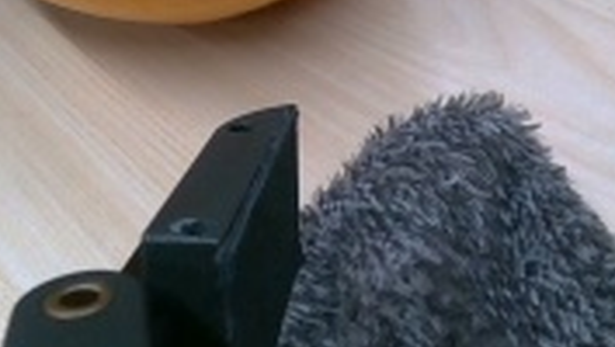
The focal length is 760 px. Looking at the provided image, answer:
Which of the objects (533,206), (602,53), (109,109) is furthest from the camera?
(109,109)

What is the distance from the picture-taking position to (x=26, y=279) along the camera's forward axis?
19.2cm

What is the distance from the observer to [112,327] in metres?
0.066

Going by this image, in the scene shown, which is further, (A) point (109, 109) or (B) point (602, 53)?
(A) point (109, 109)

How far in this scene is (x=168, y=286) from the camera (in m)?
0.073

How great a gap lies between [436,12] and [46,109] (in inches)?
4.58

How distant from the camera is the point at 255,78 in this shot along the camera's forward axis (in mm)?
217

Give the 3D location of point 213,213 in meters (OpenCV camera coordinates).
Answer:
(-0.009, 0.004, 0.076)

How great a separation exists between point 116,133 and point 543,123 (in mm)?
116

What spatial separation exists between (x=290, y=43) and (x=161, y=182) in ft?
0.185

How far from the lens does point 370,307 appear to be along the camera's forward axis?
112mm

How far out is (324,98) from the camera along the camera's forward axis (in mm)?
209

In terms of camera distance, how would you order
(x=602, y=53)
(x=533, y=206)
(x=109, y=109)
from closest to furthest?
(x=533, y=206) < (x=602, y=53) < (x=109, y=109)

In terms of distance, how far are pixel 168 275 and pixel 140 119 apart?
15.0 centimetres

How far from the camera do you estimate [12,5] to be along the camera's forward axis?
25.8 centimetres

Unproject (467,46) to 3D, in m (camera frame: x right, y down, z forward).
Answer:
(0.046, -0.036, 0.210)

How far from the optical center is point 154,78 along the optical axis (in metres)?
0.225

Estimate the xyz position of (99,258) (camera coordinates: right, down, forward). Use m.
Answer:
(-0.050, 0.020, 0.192)

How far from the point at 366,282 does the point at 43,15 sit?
6.94 inches

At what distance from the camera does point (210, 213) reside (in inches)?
3.01

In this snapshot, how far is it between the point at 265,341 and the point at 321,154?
0.378ft
